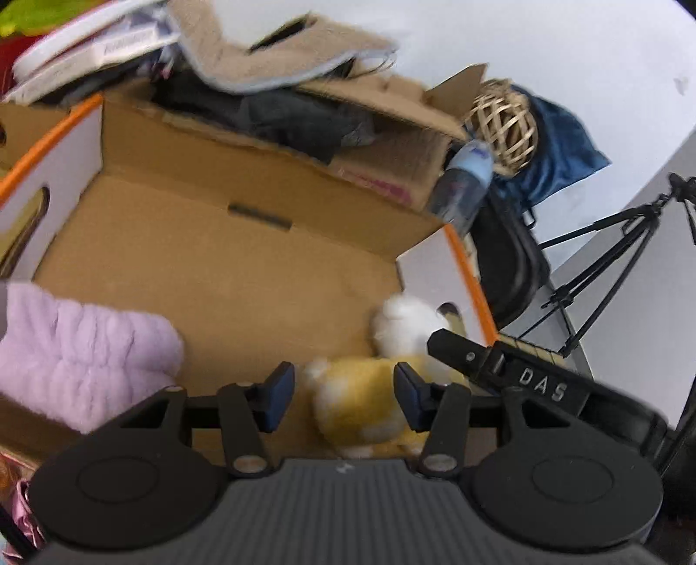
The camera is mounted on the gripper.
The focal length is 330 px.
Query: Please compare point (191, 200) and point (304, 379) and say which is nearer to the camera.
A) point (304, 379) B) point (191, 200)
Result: A
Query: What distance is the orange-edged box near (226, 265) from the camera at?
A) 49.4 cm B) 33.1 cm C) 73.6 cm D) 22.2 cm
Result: D
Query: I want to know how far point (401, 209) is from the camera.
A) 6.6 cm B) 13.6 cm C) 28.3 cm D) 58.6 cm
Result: C
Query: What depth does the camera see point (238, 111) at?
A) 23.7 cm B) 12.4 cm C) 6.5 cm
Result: A
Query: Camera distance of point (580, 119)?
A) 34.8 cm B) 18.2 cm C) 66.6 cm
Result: C
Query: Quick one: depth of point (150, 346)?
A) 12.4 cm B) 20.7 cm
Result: A
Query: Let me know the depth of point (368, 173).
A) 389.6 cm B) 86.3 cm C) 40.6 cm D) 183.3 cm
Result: C
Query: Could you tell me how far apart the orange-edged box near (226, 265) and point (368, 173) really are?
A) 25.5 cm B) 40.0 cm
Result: A
